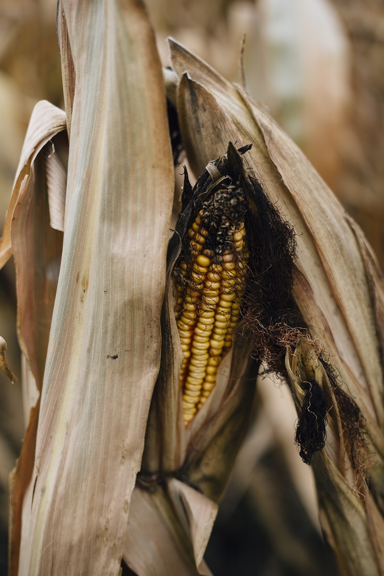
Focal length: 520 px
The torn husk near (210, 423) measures 6 cm across.
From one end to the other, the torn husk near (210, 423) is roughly 27 cm.
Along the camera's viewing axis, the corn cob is 29 cm out.
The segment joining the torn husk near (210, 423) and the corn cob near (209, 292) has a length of 10 cm.
